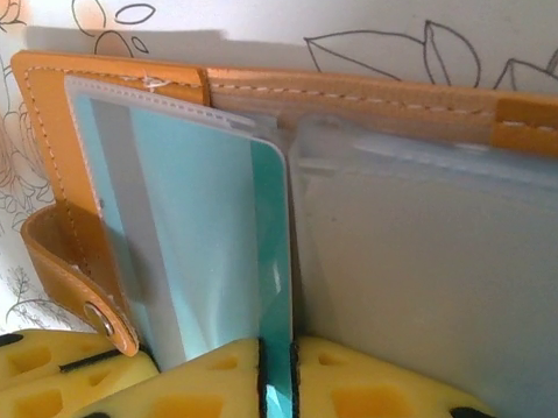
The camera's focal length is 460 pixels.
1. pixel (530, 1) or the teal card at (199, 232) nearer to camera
Pixel (530, 1)
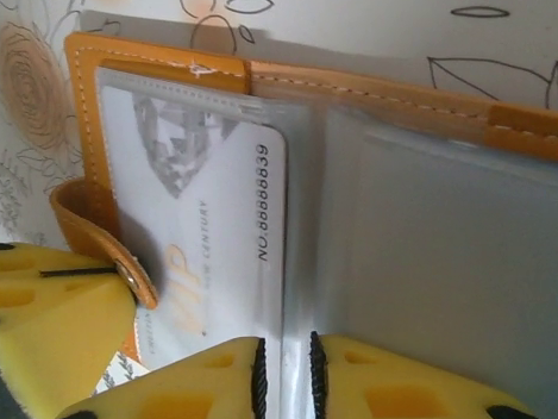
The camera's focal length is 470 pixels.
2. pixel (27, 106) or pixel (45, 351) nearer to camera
Pixel (45, 351)
